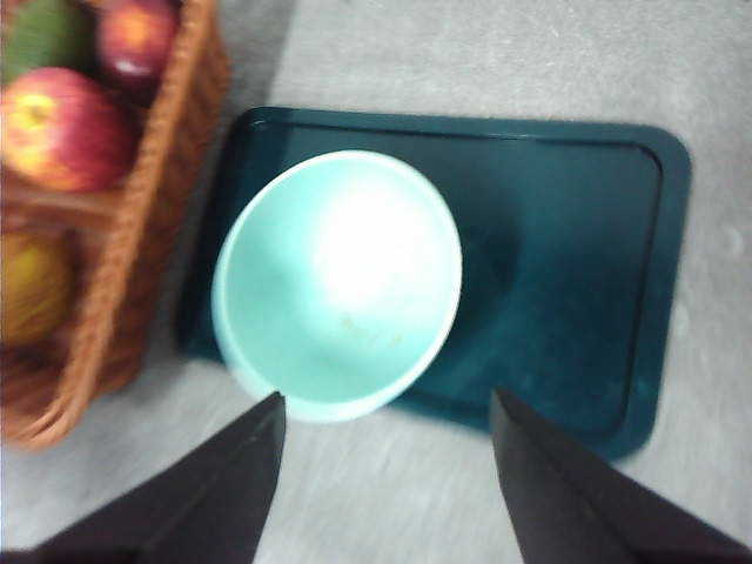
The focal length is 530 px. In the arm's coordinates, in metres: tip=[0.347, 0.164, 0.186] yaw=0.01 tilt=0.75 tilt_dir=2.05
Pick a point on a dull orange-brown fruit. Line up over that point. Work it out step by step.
Dull orange-brown fruit: pixel (29, 283)
Where the gripper would land: (506, 423)
Gap right in the image ≈ -0.259 m
Gap up in the image ≈ 0.077 m
Image right, in the arm's axes = (cos(yaw), sin(yaw)) = (cos(0.01), sin(0.01)) = (1.000, 0.010)
Image up, in the arm's axes = (-sin(yaw), cos(yaw)) = (-0.010, 1.000)
Move = gap right · image right + gap up · image up = -0.259 · (1.000, 0.010) + 0.077 · (-0.010, 1.000) = (-0.260, 0.074) m
Goal = tip + move = (0.347, 0.164) + (-0.260, 0.074) = (0.087, 0.238) m
Length of the move = √((-0.260)² + 0.074²) = 0.270 m
Lined up already (within 0.02 m)? 0.270 ≥ 0.02, so no
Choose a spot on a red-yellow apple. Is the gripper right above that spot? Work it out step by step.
Red-yellow apple: pixel (59, 131)
Where the gripper would land: (506, 423)
Gap right in the image ≈ -0.222 m
Gap up in the image ≈ 0.155 m
Image right, in the arm's axes = (cos(yaw), sin(yaw)) = (cos(0.01), sin(0.01)) = (1.000, 0.010)
Image up, in the arm's axes = (-sin(yaw), cos(yaw)) = (-0.010, 1.000)
Move = gap right · image right + gap up · image up = -0.222 · (1.000, 0.010) + 0.155 · (-0.010, 1.000) = (-0.224, 0.153) m
Goal = tip + move = (0.347, 0.164) + (-0.224, 0.153) = (0.123, 0.317) m
Length of the move = √((-0.224)² + 0.153²) = 0.271 m
Lined up (within 0.02 m)? 0.271 ≥ 0.02, so no
